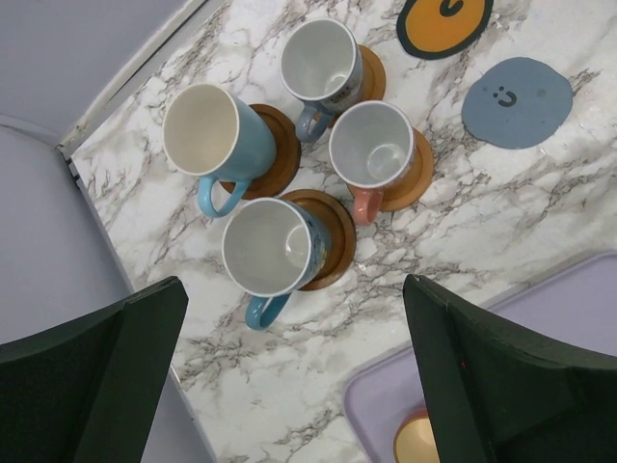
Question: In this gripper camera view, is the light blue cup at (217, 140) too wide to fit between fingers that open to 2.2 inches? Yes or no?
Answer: Yes.

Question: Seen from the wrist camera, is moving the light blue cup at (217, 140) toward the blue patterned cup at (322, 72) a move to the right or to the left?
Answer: Right.

